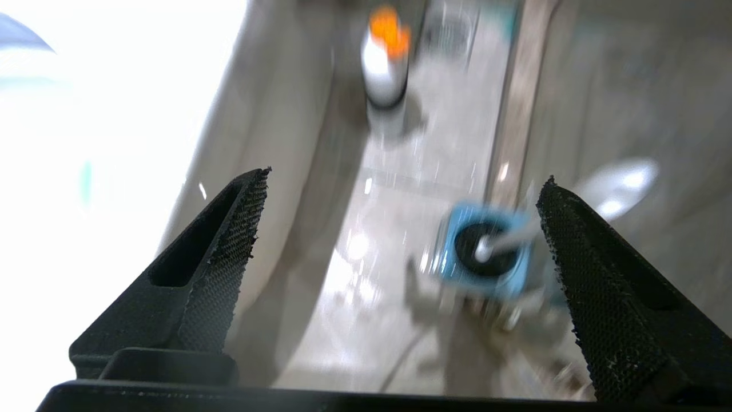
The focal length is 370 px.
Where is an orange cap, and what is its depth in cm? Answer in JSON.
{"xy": [392, 35], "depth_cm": 38.8}
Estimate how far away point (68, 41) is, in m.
0.240
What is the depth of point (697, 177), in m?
0.595
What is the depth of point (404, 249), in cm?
61.9
